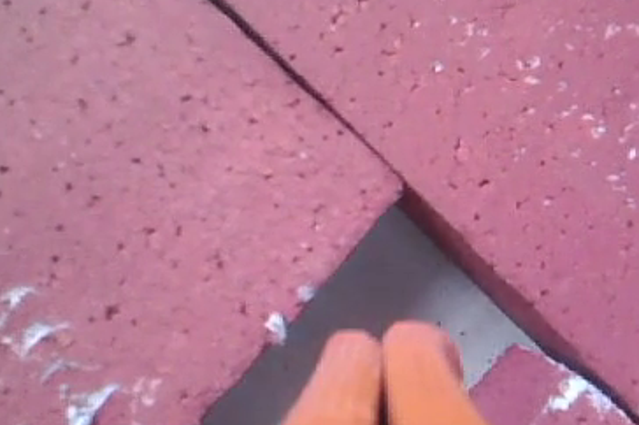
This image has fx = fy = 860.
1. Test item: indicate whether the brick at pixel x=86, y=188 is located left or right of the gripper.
Left
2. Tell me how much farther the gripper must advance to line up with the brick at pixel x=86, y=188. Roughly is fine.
5 cm
